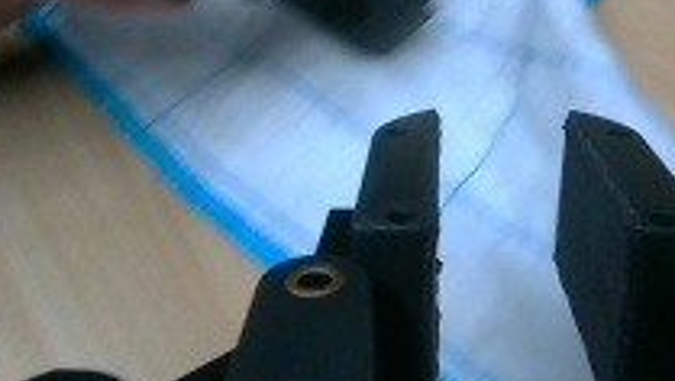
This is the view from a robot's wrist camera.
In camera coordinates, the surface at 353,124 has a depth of 8.1 in.
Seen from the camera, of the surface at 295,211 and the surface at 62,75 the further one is the surface at 62,75.
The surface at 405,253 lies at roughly 2.9 in from the camera.
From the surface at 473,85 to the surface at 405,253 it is 5.4 in.
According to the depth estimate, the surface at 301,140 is 8.2 in from the camera.
